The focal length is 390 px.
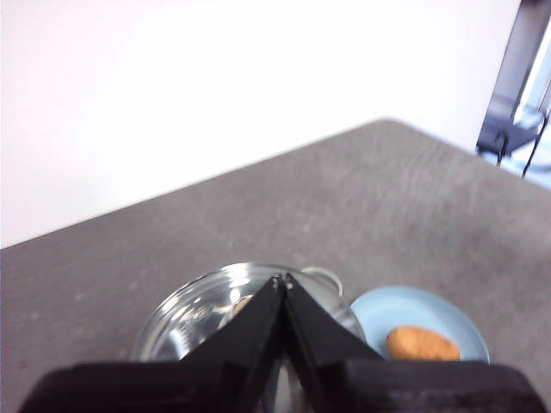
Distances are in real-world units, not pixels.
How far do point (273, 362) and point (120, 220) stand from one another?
770 mm

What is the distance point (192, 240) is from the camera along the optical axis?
75.4 centimetres

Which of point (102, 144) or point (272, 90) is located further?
point (272, 90)

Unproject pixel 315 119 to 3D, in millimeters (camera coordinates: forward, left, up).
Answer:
(1060, -91, 239)

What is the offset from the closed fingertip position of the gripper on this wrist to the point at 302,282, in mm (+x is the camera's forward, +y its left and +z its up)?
(362, -25, -64)

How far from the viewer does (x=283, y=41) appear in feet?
2.862

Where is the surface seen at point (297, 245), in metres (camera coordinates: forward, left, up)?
(0.750, -0.030, -0.074)

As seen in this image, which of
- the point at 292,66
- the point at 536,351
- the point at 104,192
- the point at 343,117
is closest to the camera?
the point at 536,351

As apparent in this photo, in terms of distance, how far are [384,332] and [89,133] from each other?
2.034 feet

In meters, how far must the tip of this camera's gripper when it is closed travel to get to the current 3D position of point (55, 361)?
0.561

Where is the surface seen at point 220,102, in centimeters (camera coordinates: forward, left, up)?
(86.1, 13.4, 23.0)

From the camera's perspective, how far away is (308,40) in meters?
0.909

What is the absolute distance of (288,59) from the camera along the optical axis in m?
0.907

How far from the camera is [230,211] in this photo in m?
0.832

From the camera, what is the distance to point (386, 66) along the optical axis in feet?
3.671

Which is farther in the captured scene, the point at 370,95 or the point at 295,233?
the point at 370,95

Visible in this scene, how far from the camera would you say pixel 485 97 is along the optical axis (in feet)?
5.128

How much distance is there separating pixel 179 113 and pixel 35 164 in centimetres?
28.0

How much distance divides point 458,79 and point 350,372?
1.528 meters

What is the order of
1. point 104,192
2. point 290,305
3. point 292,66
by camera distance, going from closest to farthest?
1. point 290,305
2. point 104,192
3. point 292,66

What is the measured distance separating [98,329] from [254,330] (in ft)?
1.926

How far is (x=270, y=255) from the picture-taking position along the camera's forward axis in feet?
2.382

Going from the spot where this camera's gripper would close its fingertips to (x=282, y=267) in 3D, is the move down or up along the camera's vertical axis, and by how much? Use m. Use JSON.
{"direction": "down", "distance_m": 0.049}

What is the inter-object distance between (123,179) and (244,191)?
25.8 cm

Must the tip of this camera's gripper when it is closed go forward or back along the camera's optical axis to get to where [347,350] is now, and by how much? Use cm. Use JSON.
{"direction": "back", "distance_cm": 4.1}

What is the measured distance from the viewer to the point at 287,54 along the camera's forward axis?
2.940 ft

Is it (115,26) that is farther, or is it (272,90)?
(272,90)
